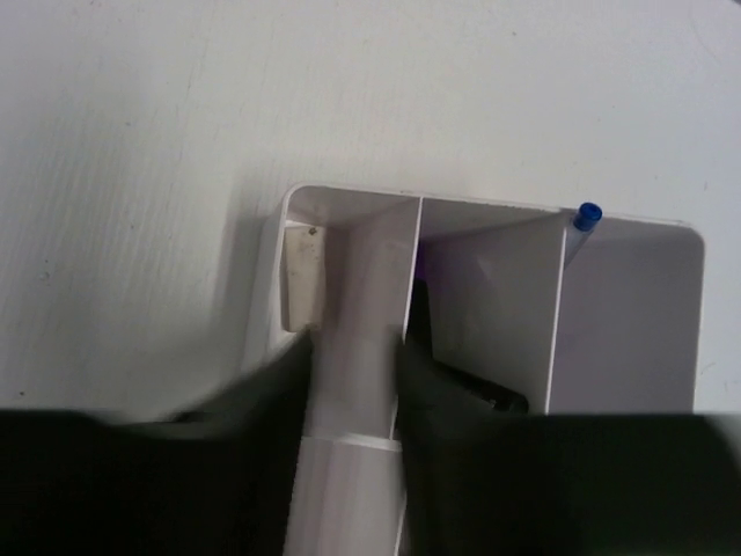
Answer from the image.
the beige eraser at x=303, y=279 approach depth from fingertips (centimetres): 7.0
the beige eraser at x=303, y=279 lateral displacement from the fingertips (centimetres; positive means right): -2.9
